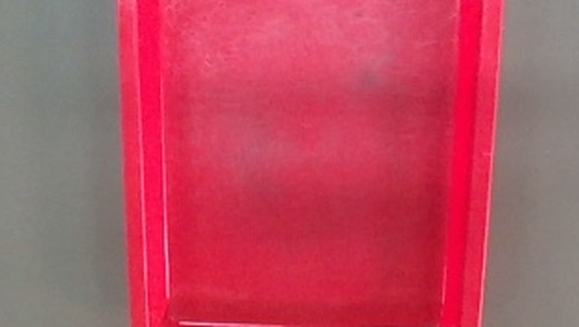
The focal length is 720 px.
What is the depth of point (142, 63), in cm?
50.9
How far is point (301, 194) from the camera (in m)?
0.55
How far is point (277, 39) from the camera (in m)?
0.52
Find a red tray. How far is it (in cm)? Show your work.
Pixel: (312, 65)
Edge pixels: (124, 146), (492, 151)
Apparent size = √((492 - 124)² + (151 - 146)²) = 368 px
Actual size ≈ 26.4 cm
Depth = focal length × actual size / apparent size = 720 × 26.4 / 368 = 51.7 cm
